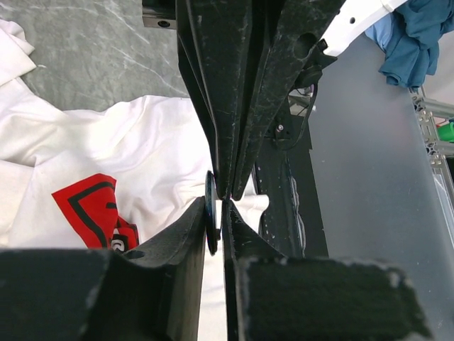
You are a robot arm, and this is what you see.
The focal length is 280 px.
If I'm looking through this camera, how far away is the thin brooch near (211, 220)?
13 cm.
